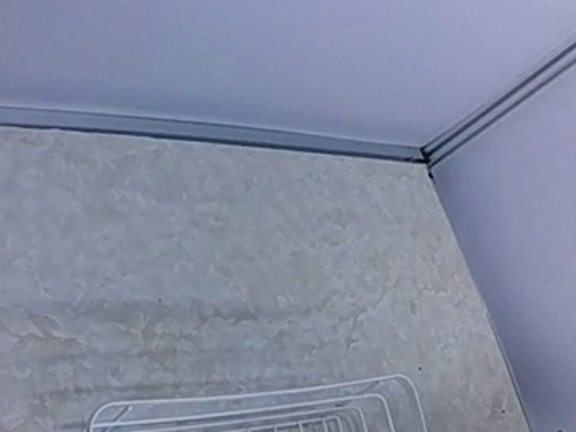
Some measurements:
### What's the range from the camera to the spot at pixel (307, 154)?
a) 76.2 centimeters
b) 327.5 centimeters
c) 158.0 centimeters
a

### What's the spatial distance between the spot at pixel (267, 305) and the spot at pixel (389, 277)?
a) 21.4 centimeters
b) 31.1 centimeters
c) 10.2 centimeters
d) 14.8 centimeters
a

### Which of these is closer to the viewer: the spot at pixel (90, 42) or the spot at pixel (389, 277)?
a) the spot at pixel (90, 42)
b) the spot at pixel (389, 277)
a

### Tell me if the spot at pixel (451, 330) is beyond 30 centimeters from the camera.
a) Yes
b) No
a

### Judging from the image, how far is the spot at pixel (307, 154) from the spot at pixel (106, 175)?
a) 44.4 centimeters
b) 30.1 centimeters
b

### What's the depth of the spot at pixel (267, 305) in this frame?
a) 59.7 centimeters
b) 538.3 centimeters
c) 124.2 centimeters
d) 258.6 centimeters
a

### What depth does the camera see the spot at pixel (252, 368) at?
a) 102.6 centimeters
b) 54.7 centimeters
b

